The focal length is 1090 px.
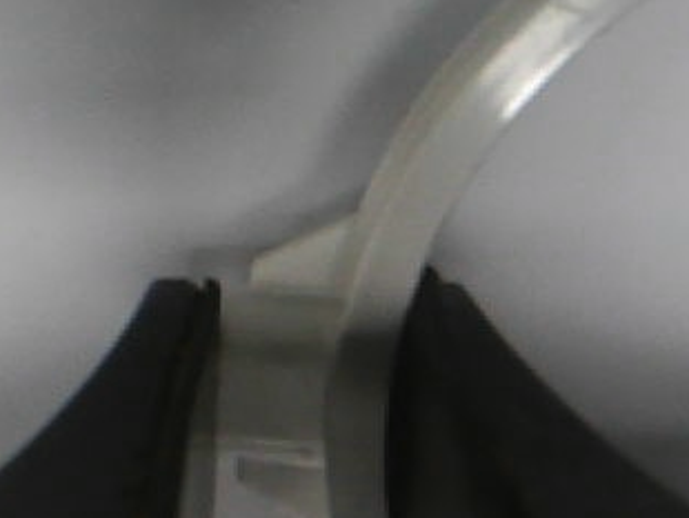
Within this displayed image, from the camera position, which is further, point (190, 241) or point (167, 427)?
point (190, 241)

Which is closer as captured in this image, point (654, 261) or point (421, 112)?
point (421, 112)

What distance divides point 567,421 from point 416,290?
0.096 feet

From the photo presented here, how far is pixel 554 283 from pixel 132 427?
7.4 centimetres

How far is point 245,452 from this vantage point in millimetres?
127

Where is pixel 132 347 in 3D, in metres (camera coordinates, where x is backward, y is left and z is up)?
(-0.105, 0.020, -0.008)

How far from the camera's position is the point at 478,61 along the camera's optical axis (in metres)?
0.12

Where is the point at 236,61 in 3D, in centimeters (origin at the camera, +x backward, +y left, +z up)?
(-13.2, 1.3, 2.4)

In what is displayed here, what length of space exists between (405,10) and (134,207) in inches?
1.65

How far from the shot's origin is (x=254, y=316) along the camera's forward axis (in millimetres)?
122

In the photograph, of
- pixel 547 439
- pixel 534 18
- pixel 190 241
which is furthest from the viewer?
pixel 190 241

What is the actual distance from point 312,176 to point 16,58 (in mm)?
39

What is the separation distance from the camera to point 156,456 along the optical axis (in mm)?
85

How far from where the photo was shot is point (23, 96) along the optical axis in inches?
5.02

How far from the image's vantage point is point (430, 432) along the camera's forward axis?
0.10 metres

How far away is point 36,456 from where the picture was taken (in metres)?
0.09

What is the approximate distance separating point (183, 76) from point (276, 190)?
0.73 inches

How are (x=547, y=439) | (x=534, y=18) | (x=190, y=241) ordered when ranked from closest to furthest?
(x=547, y=439), (x=534, y=18), (x=190, y=241)

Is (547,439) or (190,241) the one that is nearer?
(547,439)

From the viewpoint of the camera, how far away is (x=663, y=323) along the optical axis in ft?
0.50

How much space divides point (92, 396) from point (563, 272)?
74 millimetres

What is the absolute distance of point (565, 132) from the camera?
14.3 cm

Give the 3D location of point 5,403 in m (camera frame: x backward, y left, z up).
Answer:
(-0.136, 0.041, -0.017)
